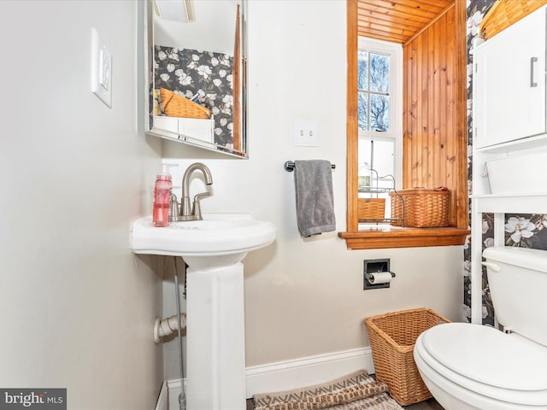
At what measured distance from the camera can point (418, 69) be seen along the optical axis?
1.99 metres

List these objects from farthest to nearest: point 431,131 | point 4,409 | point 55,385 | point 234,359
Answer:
point 431,131
point 234,359
point 55,385
point 4,409

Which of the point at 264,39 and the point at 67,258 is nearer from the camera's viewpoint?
the point at 67,258

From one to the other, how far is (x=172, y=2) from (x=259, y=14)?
463 mm

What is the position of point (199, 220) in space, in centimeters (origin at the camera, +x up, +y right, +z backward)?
(-7, -31, -111)

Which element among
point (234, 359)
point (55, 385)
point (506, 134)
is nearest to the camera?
point (55, 385)

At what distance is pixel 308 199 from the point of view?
1.36m

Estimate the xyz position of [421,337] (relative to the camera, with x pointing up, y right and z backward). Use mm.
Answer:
(-572, 638, -1154)

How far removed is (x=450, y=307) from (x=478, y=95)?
1.26 meters

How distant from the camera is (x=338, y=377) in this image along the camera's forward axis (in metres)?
1.48

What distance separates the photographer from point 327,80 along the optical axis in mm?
1482

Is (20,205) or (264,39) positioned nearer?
(20,205)

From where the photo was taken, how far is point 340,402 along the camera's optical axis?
130cm

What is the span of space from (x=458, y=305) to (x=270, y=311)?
123 cm

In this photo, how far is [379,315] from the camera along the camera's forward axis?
5.04 feet

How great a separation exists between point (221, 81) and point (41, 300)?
1.18 meters

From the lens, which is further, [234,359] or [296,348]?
[296,348]

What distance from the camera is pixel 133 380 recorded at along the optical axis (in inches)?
30.9

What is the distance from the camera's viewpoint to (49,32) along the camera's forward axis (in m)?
0.40

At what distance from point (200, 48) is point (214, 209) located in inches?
29.6

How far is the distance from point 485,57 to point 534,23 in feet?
0.78

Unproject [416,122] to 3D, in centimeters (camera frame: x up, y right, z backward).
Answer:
(62, 107, -201)

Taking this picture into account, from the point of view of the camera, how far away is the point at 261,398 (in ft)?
4.31
